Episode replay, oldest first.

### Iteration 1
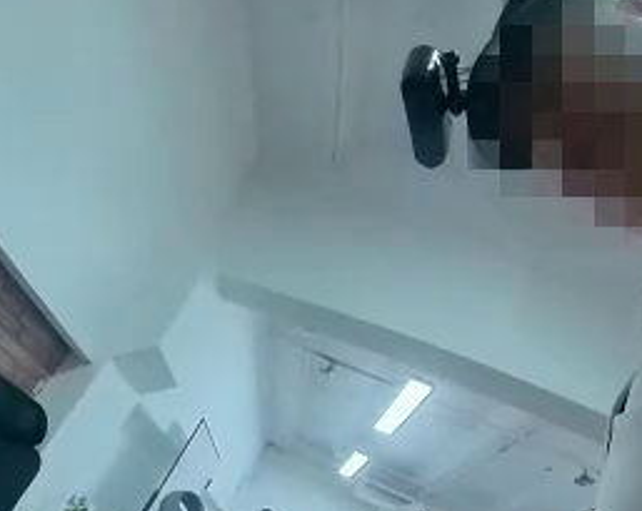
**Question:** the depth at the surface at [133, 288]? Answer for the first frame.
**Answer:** 1.43 metres


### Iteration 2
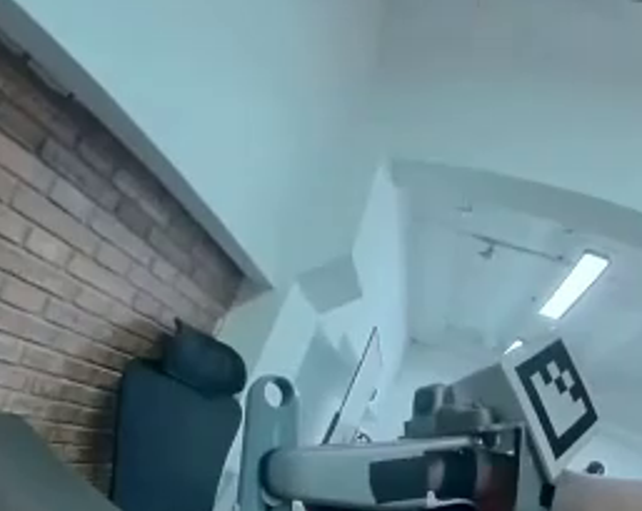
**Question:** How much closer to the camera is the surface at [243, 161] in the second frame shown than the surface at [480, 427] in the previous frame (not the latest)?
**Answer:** 3.01 metres

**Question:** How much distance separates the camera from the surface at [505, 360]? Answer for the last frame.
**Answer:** 0.20 metres

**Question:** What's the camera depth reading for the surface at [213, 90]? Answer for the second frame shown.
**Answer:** 0.86 metres

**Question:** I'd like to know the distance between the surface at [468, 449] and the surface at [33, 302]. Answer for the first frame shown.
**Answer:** 4.95 metres

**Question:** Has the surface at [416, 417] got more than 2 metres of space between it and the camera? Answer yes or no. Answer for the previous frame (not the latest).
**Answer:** Yes

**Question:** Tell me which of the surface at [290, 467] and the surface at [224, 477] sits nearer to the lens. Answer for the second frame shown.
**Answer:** The surface at [290, 467]

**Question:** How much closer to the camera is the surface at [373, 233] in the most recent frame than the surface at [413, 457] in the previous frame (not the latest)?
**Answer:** 3.45 metres

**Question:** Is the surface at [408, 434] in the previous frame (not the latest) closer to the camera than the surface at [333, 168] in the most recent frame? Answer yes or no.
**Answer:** No

